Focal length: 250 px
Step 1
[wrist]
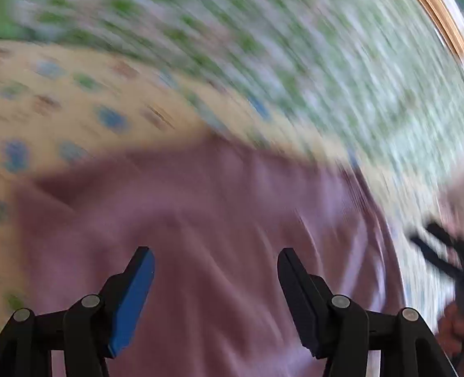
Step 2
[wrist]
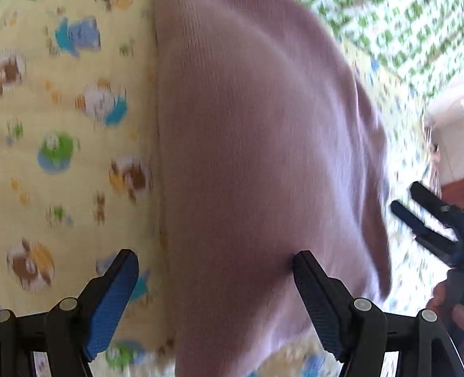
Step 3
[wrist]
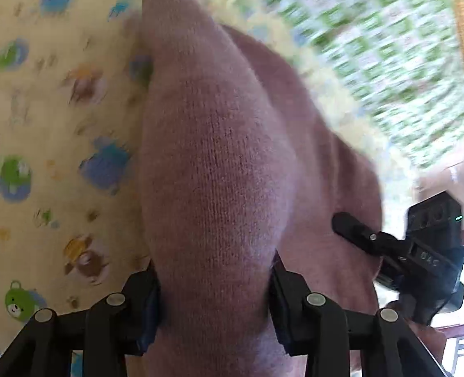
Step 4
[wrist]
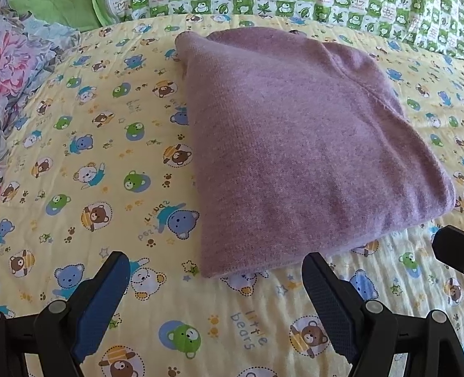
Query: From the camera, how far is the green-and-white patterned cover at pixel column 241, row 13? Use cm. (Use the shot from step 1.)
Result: About 24.2 cm.
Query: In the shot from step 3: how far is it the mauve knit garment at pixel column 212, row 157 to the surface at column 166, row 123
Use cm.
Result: My estimate is 2.7 cm.
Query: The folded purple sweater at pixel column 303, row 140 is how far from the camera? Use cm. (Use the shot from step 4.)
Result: 17.8 cm from the camera.
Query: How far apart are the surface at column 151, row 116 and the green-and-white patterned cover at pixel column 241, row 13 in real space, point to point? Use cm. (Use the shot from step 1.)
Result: Close to 16.0 cm.
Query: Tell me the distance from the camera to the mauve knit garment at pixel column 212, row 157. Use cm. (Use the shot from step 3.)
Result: I'd estimate 9.5 cm.
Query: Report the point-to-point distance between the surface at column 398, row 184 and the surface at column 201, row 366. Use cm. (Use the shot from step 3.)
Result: About 71.4 cm.
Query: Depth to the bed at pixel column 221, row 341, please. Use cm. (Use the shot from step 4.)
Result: Somewhere near 14.6 cm.
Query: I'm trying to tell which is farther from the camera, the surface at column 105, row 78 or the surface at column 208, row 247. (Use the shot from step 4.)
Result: The surface at column 105, row 78 is further away.
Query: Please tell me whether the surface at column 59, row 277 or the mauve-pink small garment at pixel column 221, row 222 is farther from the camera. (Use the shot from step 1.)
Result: The mauve-pink small garment at pixel column 221, row 222 is more distant.
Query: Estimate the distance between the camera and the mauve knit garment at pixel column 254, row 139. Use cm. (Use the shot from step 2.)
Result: The depth is 12.0 cm.
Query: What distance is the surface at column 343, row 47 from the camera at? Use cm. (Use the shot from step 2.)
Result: That's 34.1 cm.
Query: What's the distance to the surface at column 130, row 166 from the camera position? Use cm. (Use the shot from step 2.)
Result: It's about 14.5 cm away.
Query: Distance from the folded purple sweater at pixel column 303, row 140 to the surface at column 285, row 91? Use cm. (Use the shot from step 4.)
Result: Roughly 6.1 cm.
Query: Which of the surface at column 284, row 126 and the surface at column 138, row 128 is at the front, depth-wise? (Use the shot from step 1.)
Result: The surface at column 138, row 128.
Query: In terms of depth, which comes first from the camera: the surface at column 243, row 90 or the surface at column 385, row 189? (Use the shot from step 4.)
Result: Closer: the surface at column 385, row 189
